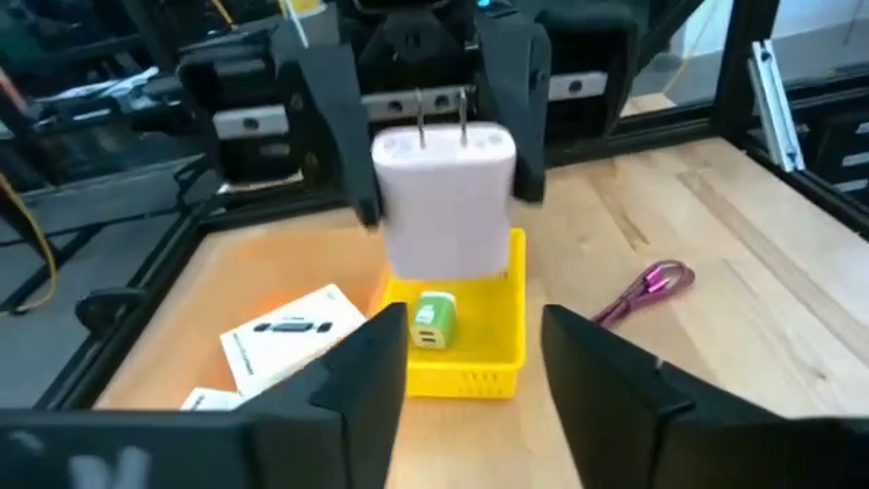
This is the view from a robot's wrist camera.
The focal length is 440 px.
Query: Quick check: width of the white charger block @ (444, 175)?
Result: 37 mm
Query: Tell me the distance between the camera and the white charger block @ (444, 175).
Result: 123 mm
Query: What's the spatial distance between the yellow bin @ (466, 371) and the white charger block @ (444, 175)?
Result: 198 mm
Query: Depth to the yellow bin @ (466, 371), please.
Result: 292 mm
